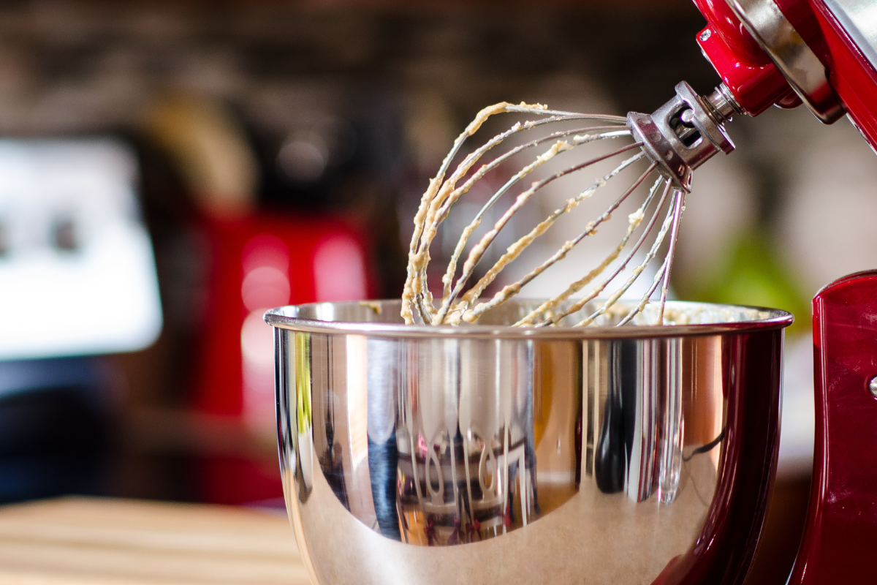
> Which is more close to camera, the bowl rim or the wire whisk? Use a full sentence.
Between the bowl rim and the wire whisk, the one more in the foreground is the bowl rim.
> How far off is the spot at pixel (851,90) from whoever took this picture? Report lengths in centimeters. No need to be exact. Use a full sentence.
From where the picture was taken, the spot at pixel (851,90) is about 52 cm away.
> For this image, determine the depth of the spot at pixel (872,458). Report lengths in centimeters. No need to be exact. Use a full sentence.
Seen from the camera, the spot at pixel (872,458) lies at a depth of 54 cm.
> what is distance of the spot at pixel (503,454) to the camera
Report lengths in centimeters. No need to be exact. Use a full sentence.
The photo places the spot at pixel (503,454) at a depth of 49 cm.
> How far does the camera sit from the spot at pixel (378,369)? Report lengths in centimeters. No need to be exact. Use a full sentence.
Along the camera's viewing axis, the spot at pixel (378,369) is 50 cm out.
